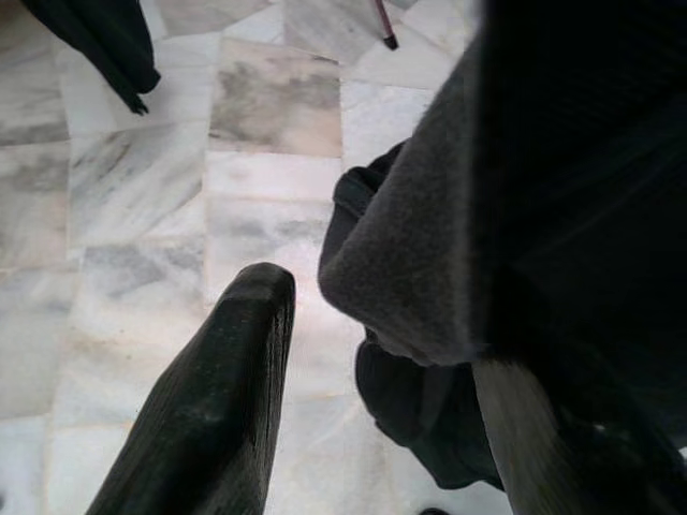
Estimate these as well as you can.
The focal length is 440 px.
Seen from the camera, point (x=229, y=313) lies at a depth of 7.0 centimetres.
In this image, the depth of point (x=364, y=93) is roughly 97.7 centimetres.
The camera sees point (x=286, y=332) at a depth of 8.9 centimetres.
Comparing point (x=392, y=289) and point (x=350, y=113), the smaller distance from the camera belongs to point (x=392, y=289).
Taking depth into account, point (x=229, y=313) and point (x=409, y=20) are 116.8 centimetres apart.
